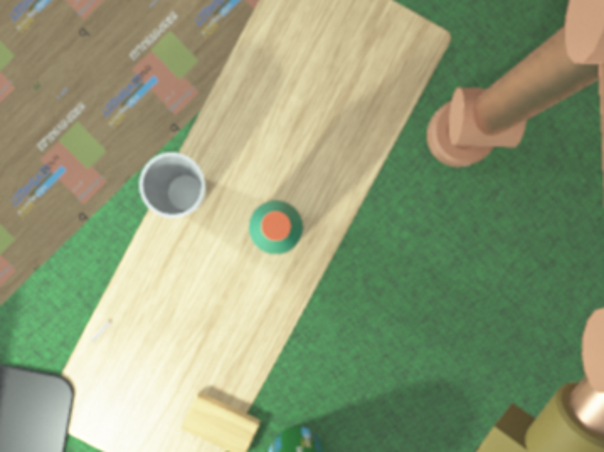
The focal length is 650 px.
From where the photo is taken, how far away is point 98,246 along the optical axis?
2.738ft

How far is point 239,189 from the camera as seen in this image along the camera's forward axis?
84.2cm

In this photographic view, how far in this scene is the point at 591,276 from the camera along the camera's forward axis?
33.61 inches

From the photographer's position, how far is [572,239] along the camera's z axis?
0.854 metres

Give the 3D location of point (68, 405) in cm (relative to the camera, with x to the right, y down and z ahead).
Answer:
(-30.0, 23.0, 81.6)

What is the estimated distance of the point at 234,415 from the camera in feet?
2.650

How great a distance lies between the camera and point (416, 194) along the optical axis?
850 millimetres

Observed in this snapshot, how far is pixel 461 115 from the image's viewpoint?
0.715m

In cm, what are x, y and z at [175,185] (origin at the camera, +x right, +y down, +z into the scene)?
(-16.0, -5.0, 83.5)

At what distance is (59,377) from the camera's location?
81.8 centimetres

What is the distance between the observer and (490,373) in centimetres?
84.5

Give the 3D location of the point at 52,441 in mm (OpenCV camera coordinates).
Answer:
(-320, 276, 814)
